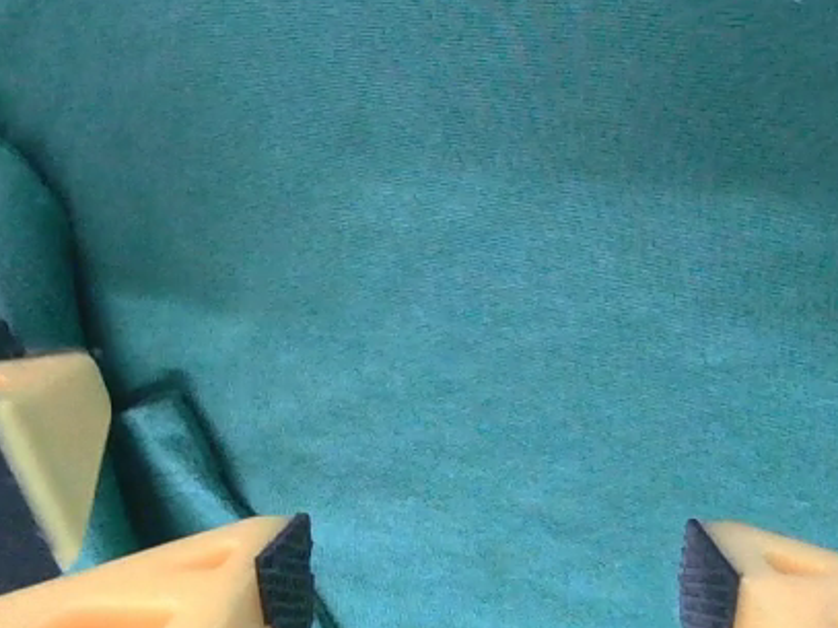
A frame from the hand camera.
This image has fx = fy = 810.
In the end effector frame, the vertical misalignment between the approach axis and the green cloth at pixel <575, 163> is 28 millimetres up.
Horizontally, the green cloth at pixel <575, 163> is offset from the gripper to the right.
The gripper's remaining advance to be level with the green cloth at pixel <575, 163> is 57 millimetres.
